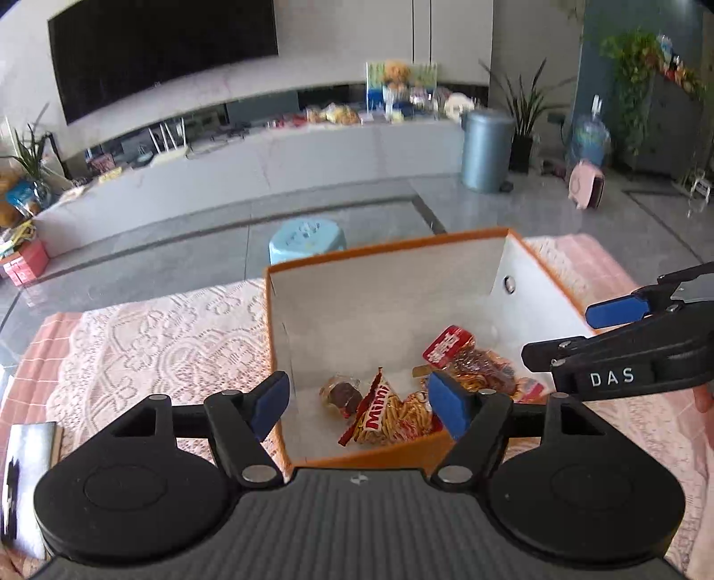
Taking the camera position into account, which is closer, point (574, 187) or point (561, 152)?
point (574, 187)

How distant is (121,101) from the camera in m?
1.158

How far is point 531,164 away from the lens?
175.3cm

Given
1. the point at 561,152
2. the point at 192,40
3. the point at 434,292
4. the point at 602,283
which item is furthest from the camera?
the point at 561,152

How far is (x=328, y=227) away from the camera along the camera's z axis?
3.466 feet

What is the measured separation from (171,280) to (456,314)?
1135mm

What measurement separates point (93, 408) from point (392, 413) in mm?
395

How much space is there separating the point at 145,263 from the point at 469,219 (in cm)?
142.6

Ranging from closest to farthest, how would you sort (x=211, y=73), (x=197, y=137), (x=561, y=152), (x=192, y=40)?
(x=192, y=40) < (x=211, y=73) < (x=197, y=137) < (x=561, y=152)

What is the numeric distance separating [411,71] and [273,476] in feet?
6.114

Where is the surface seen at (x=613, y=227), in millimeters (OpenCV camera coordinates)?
(1332, -367, 1330)

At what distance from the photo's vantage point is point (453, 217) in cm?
136.0

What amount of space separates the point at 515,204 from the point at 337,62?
1133mm

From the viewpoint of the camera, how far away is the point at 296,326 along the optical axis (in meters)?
0.401

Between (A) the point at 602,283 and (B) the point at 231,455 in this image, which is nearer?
(B) the point at 231,455

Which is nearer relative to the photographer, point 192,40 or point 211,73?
point 192,40

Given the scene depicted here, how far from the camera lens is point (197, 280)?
1.149 m

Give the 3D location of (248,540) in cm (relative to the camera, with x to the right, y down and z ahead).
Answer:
(-1.9, 4.1, 4.3)

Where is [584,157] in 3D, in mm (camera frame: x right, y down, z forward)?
(1559, -969, 1756)

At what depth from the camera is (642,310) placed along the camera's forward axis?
153mm

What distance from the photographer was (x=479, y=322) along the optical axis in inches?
16.17

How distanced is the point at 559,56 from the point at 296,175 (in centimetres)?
186.6

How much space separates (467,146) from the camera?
145.2 cm
